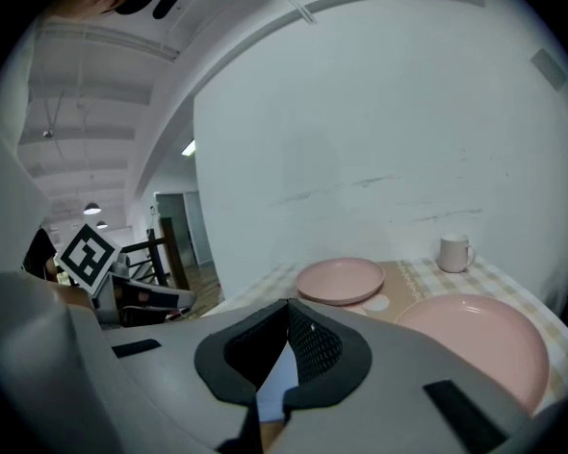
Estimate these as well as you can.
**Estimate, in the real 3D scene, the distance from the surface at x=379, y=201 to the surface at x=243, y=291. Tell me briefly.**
Straight line: 55.5 centimetres.

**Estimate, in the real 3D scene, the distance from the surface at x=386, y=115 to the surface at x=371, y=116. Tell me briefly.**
Straight line: 5.5 centimetres.

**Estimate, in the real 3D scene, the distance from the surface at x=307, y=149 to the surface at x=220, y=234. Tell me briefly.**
Straight line: 69.6 centimetres.

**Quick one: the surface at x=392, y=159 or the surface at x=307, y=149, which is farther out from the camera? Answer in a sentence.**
That's the surface at x=307, y=149.

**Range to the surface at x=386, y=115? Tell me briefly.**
Maybe 36.4 centimetres.

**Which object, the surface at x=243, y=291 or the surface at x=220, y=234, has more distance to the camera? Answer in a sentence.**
The more distant is the surface at x=220, y=234.

